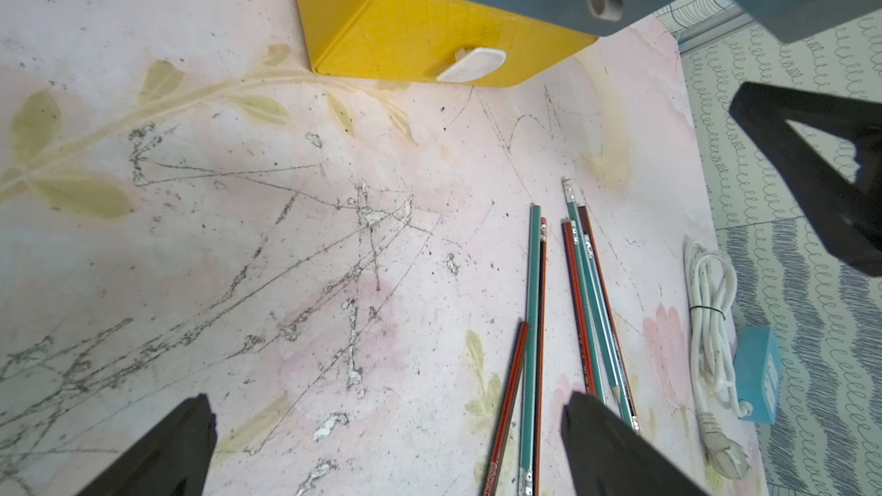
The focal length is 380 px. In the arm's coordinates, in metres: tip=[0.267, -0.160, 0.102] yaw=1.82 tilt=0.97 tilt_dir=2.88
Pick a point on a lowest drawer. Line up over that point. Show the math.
Lowest drawer: at (383, 27)
Where the gripper would land: (274, 389)
Gap right in the picture ≈ 0.016 m
Gap up in the picture ≈ 0.145 m
Picture right, in the arm's axes = (cos(yaw), sin(yaw)) = (cos(1.82), sin(1.82)) = (-0.247, 0.969)
Picture up, in the arm's axes = (-sin(yaw), cos(yaw)) = (-0.969, -0.247)
Move = gap right · picture right + gap up · picture up = 0.016 · (-0.247, 0.969) + 0.145 · (-0.969, -0.247) = (-0.144, -0.020) m
New position = tip + move = (0.267, -0.160) + (-0.144, -0.020) = (0.123, -0.180) m
Distance to move = √((-0.144)² + (-0.020)²) = 0.145 m
Lined up already (within 0.02 m)? 0.145 ≥ 0.02, so no
